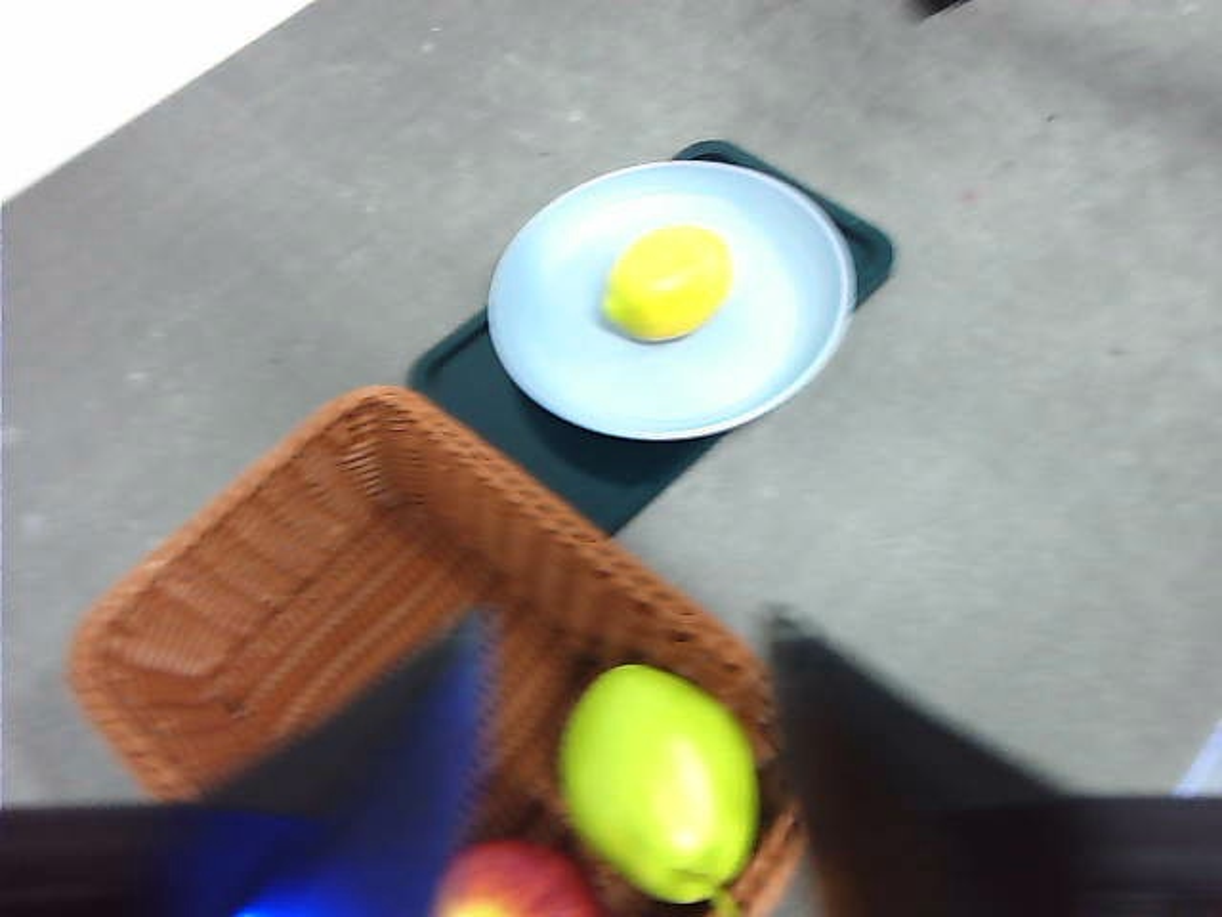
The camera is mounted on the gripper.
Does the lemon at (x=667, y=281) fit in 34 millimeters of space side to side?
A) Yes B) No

B

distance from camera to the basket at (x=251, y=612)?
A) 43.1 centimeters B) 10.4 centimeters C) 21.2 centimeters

A

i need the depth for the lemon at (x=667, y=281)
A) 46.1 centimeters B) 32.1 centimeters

A

